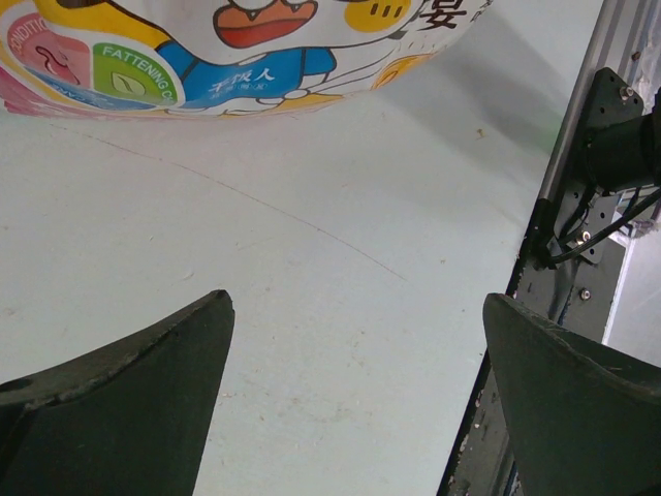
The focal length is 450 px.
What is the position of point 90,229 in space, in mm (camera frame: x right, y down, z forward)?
(-143, -11, 275)

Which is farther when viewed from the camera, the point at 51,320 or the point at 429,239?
the point at 429,239

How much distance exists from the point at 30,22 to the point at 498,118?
0.355m

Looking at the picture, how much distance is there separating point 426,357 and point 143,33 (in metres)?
0.291

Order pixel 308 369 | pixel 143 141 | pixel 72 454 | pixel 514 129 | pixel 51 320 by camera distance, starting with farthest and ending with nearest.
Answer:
pixel 514 129
pixel 308 369
pixel 143 141
pixel 51 320
pixel 72 454

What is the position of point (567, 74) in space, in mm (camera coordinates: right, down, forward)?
(240, -175, 432)

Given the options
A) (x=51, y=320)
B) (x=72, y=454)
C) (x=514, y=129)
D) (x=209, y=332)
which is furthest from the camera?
(x=514, y=129)

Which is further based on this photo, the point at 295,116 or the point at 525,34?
the point at 525,34

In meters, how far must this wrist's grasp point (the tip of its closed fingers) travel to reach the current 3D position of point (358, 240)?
0.190

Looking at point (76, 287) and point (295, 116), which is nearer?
point (76, 287)

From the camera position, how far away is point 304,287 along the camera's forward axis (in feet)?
1.047

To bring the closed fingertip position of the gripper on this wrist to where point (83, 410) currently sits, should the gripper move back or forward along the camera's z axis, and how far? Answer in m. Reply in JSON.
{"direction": "back", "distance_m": 0.076}

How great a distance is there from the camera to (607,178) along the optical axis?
0.396m

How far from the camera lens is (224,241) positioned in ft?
0.991

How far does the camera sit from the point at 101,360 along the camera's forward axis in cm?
9.3

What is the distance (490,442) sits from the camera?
36.4cm

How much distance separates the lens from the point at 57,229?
0.883ft

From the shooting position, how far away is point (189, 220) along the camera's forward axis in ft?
0.969

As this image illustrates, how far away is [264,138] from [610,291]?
0.363 m

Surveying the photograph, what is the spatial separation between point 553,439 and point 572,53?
46.6cm

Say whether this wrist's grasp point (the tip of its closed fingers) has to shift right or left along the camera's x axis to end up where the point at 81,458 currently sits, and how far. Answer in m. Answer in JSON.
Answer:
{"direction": "left", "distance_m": 0.048}

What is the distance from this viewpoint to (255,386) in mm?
302

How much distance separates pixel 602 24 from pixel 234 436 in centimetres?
53.3

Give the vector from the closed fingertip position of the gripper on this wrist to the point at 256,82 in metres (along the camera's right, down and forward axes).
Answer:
(-0.038, -0.086, 0.035)

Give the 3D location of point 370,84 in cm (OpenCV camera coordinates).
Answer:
(2.1, -8.4, 22.6)

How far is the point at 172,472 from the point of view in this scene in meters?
0.106
